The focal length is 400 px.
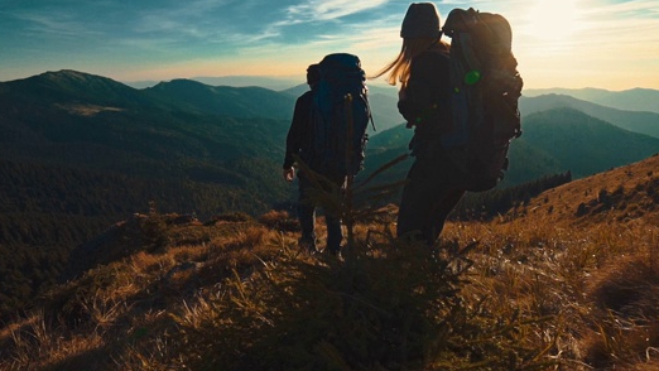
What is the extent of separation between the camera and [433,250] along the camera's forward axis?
1879 mm

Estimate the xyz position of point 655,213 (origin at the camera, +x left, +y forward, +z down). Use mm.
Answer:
(-22391, 26647, 1940)

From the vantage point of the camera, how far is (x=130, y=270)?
729 centimetres

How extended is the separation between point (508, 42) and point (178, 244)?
1199cm

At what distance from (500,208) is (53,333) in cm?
7607

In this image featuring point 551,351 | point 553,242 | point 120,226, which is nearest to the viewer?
point 551,351

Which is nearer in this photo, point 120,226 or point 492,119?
point 492,119

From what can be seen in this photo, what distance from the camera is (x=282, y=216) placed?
16.2 meters

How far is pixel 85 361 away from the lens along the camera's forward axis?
347cm

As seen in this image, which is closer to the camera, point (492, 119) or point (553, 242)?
point (492, 119)

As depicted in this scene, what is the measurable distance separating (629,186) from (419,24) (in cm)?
4898

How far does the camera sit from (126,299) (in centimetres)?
560

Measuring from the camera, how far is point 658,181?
3920cm

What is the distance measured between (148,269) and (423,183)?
6.12 meters

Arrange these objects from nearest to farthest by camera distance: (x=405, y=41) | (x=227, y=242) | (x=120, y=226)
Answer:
1. (x=405, y=41)
2. (x=227, y=242)
3. (x=120, y=226)

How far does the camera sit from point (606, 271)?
2.94m

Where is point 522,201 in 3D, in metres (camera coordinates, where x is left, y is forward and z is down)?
(-31.17, 63.80, 2.52)

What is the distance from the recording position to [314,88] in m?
5.55

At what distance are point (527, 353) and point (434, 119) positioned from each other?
2.12 meters

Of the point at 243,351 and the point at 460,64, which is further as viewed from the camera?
the point at 460,64

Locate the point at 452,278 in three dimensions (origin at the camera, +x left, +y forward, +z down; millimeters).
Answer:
(-535, 1734, 401)

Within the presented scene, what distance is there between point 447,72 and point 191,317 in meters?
2.64

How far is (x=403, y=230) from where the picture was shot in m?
3.76
